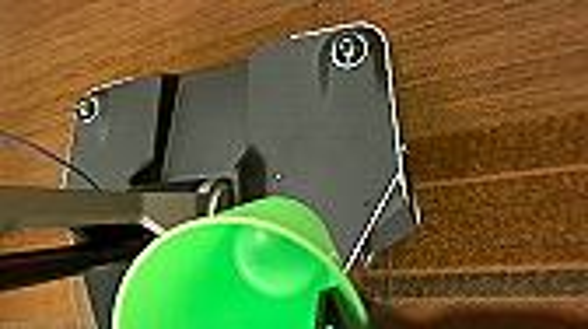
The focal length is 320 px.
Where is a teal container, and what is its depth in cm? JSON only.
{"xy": [236, 271], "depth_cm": 17.1}
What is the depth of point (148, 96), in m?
0.61
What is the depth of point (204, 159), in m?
0.56
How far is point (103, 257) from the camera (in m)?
0.32
